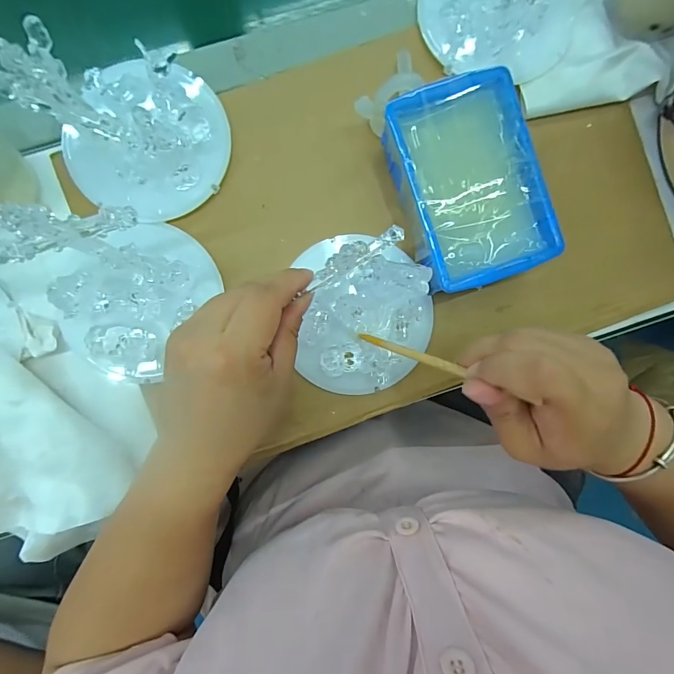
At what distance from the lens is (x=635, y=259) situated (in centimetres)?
33.6

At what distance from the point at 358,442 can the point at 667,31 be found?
0.451m

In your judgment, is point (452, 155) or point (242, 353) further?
point (452, 155)

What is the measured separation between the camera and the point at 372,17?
0.329 m

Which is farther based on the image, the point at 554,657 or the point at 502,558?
the point at 502,558

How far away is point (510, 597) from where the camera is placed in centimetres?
19.0

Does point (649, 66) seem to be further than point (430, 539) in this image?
Yes

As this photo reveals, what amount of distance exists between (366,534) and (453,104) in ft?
0.995

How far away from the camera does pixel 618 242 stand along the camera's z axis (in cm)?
33.6

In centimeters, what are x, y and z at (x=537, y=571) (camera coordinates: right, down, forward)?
(10.8, 12.6, 19.7)

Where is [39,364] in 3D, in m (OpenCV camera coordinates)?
(-0.241, 0.023, 0.299)

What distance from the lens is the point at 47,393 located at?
11.44 inches

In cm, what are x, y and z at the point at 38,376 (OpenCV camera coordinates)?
(-23.8, 3.2, 29.4)

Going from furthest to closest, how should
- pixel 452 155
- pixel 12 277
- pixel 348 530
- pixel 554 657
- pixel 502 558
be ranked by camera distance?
pixel 12 277 → pixel 452 155 → pixel 348 530 → pixel 502 558 → pixel 554 657

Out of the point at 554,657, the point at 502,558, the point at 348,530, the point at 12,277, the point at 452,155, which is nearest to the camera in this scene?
the point at 554,657

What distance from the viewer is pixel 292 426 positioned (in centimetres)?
31.3

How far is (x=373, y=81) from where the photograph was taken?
32.2cm

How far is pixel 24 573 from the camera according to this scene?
0.467 metres

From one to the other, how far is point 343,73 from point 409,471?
0.352 meters

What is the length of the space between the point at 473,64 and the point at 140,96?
277mm

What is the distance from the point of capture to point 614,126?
33.6 cm

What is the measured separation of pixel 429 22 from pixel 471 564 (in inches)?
16.10

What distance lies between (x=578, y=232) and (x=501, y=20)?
18.5 cm
